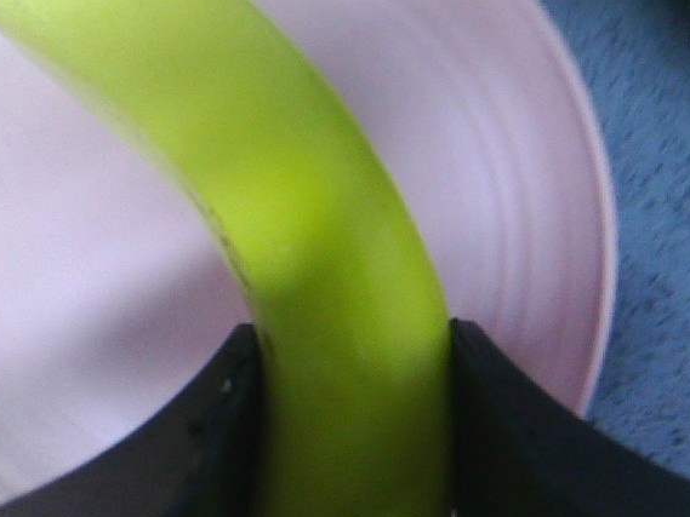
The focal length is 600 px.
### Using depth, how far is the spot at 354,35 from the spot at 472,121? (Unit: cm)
4.1 centimeters

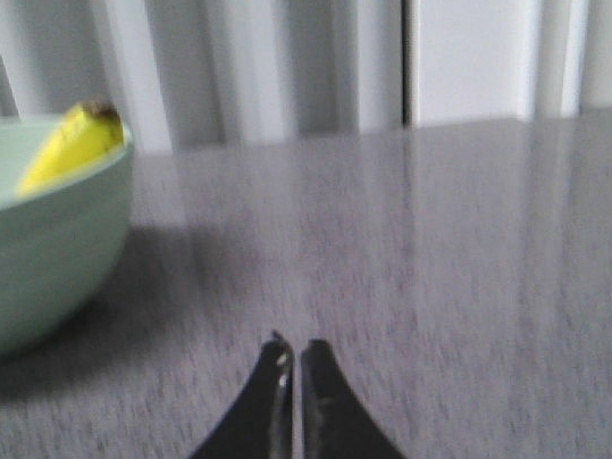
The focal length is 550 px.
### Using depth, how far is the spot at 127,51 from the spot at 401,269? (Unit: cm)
41.7 centimeters

